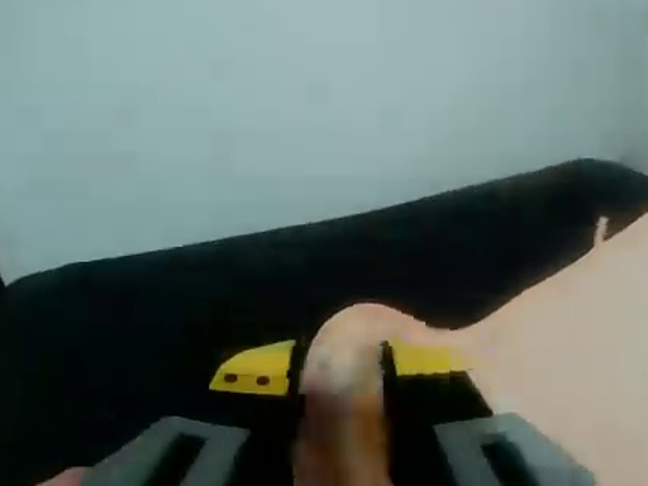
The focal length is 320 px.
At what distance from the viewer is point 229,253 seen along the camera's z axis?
363 millimetres

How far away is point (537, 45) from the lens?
1.248 feet

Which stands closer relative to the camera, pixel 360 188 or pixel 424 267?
pixel 424 267

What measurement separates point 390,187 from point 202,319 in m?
0.308

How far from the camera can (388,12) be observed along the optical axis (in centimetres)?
32.4

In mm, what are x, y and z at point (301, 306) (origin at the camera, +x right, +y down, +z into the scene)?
(-19, 53, 265)

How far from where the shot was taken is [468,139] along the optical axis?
435 millimetres

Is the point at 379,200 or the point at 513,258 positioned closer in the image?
the point at 513,258

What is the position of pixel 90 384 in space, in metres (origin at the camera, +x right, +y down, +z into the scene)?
(-0.183, 0.118, 0.183)

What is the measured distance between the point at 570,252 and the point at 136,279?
1.573 ft

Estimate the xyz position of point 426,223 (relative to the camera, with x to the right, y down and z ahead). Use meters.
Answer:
(0.122, -0.022, 0.368)

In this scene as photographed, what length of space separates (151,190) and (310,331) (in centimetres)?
27.9

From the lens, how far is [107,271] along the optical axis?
1.124ft

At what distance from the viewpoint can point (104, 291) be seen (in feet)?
0.992

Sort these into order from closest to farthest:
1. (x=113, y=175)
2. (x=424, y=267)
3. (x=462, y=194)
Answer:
1. (x=424, y=267)
2. (x=113, y=175)
3. (x=462, y=194)

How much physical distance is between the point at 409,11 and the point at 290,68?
0.181 m

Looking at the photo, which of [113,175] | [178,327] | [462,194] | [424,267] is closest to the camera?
[178,327]

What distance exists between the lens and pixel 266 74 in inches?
13.14

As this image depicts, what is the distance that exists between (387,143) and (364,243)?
0.504 ft

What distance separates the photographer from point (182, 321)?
0.257m

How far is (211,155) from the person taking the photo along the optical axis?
0.363m

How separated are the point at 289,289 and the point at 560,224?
0.321m

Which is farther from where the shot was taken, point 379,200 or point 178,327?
point 379,200
